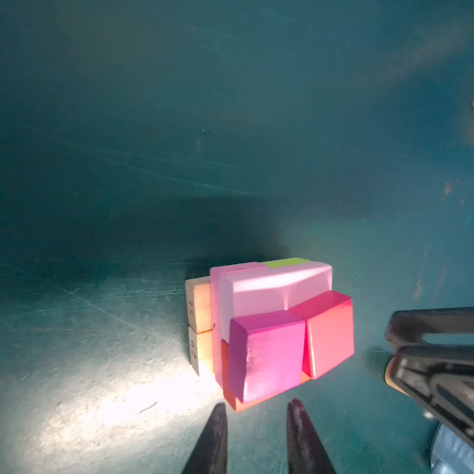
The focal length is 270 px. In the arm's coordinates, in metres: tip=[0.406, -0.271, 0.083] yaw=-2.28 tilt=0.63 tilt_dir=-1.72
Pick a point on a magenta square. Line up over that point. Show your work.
Magenta square: at (266, 354)
Where the gripper would land: (230, 383)
Offset right in the picture ≈ 0.014 m
Offset up in the picture ≈ 0.010 m
Picture right, in the arm's axes = (cos(yaw), sin(yaw)) = (cos(-2.28), sin(-2.28)) = (-0.651, -0.759)
Picture up, in the arm's axes = (-sin(yaw), cos(yaw)) = (0.759, -0.651)
Move = offset right × picture right + offset up × picture up = 0.014 × (-0.651, -0.759) + 0.010 × (0.759, -0.651) = (-0.002, -0.017) m
Goal = tip + move = (0.406, -0.271) + (-0.002, -0.017) = (0.404, -0.288) m
Length of the move = √((-0.002)² + (-0.017)²) = 0.017 m
Lined up before the move (within 0.02 m)? 0.017 < 0.02, so yes
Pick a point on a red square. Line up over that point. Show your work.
Red square: at (330, 332)
Where the gripper would land: (230, 383)
Offset right in the picture ≈ 0.049 m
Offset up in the picture ≈ 0.012 m
Picture right, in the arm's axes = (cos(yaw), sin(yaw)) = (cos(-2.28), sin(-2.28)) = (-0.651, -0.759)
Picture up, in the arm's axes = (-sin(yaw), cos(yaw)) = (0.759, -0.651)
Move = offset right × picture right + offset up × picture up = 0.049 × (-0.651, -0.759) + 0.012 × (0.759, -0.651) = (-0.023, -0.045) m
Goal = tip + move = (0.406, -0.271) + (-0.023, -0.045) = (0.383, -0.316) m
Length of the move = √((-0.023)² + (-0.045)²) = 0.051 m
Lined up before the move (within 0.02 m)? 0.051 ≥ 0.02, so no
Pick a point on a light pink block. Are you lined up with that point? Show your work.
Light pink block: at (277, 287)
Where the gripper would land: (230, 383)
Offset right in the picture ≈ 0.028 m
Offset up in the picture ≈ 0.032 m
Picture right, in the arm's axes = (cos(yaw), sin(yaw)) = (cos(-2.28), sin(-2.28)) = (-0.651, -0.759)
Picture up, in the arm's axes = (-sin(yaw), cos(yaw)) = (0.759, -0.651)
Move = offset right × picture right + offset up × picture up = 0.028 × (-0.651, -0.759) + 0.032 × (0.759, -0.651) = (0.006, -0.042) m
Goal = tip + move = (0.406, -0.271) + (0.006, -0.042) = (0.412, -0.313) m
Length of the move = √(0.006² + (-0.042)²) = 0.042 m
Lined up (within 0.02 m)? 0.042 ≥ 0.02, so no
